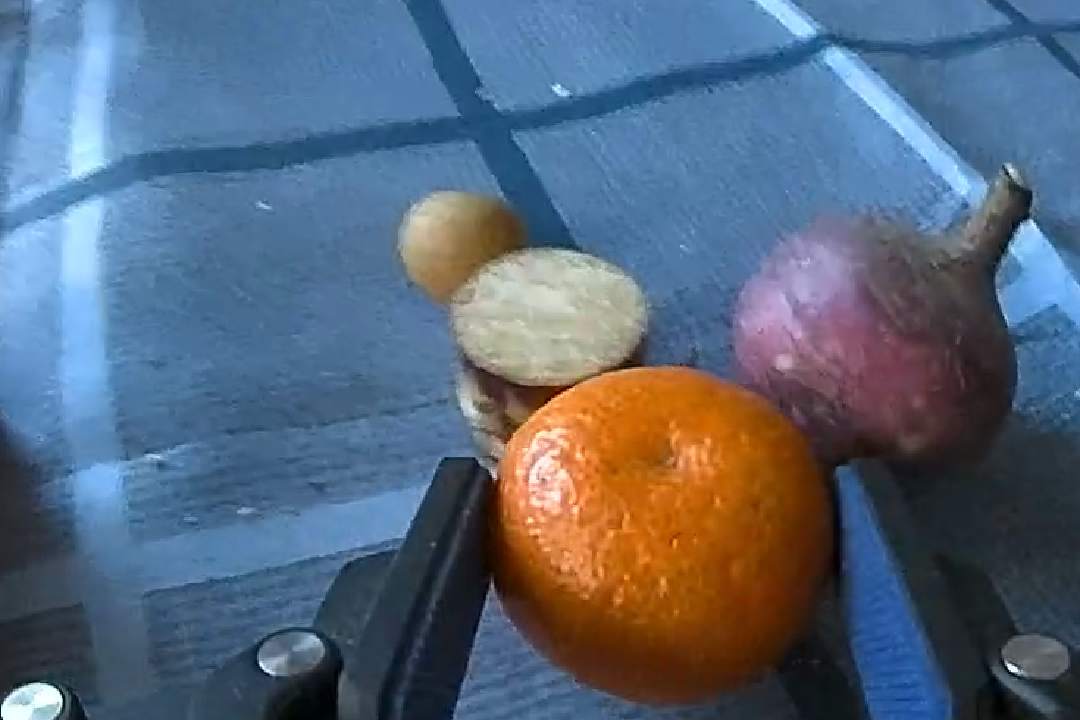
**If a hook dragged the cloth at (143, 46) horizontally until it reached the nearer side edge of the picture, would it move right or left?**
left

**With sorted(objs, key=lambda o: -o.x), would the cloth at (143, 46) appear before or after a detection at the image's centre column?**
after

